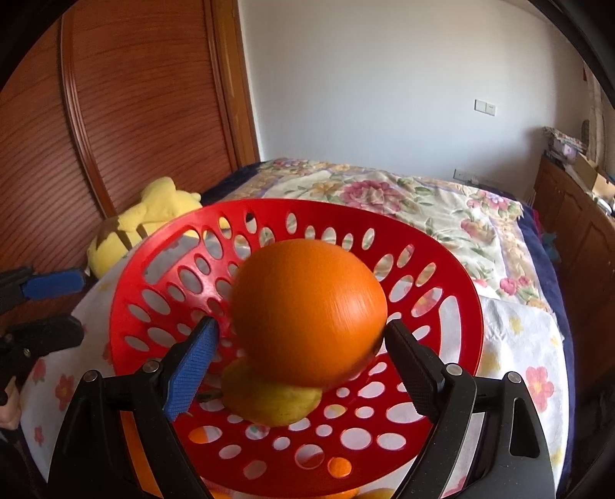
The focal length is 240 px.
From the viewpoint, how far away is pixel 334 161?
6.374 feet

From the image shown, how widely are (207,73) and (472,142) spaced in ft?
5.82

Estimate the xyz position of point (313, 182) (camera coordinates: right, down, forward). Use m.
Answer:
(0.051, -0.328, 1.052)

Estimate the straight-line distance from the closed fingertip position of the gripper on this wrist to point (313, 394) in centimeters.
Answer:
5.3

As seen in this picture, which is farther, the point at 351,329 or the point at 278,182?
the point at 278,182

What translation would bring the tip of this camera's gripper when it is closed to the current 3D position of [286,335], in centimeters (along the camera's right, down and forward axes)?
(-0.8, -0.3, -3.4)

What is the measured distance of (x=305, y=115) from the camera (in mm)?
1757

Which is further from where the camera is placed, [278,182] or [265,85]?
[265,85]

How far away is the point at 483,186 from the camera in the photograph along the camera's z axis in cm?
140.9

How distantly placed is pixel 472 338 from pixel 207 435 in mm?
157

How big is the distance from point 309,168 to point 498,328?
1101 millimetres

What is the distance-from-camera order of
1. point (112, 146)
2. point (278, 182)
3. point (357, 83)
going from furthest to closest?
point (357, 83) → point (278, 182) → point (112, 146)

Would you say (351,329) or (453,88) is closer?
(351,329)

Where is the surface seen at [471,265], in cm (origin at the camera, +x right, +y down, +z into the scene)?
(52.5, 3.5, 59.4)

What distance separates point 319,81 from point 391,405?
6.573ft

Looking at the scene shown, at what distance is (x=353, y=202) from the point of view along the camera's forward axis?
913 mm

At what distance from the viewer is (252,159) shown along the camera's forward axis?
2.09 m

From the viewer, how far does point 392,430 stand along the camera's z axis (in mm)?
91

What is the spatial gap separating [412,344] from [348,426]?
7.4 cm

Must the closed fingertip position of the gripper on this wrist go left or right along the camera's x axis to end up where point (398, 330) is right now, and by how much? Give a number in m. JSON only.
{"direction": "right", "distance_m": 0.043}

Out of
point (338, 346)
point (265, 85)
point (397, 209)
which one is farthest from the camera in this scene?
point (265, 85)

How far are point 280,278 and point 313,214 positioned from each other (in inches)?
5.53

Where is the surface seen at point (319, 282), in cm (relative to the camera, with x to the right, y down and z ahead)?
(0.8, 1.2, 10.0)

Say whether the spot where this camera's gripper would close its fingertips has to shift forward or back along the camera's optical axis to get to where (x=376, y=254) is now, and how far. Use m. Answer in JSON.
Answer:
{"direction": "forward", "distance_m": 0.074}

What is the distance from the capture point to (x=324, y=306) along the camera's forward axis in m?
0.10

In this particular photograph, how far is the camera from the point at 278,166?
1.18 m

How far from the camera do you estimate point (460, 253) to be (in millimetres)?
638
